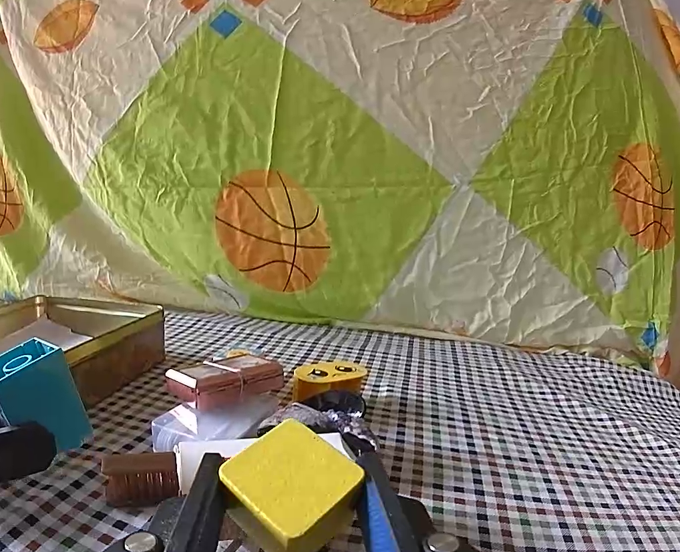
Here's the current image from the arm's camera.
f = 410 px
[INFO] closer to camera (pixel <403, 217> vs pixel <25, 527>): pixel <25, 527>
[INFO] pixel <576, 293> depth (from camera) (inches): 20.1
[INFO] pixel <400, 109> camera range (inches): 19.8
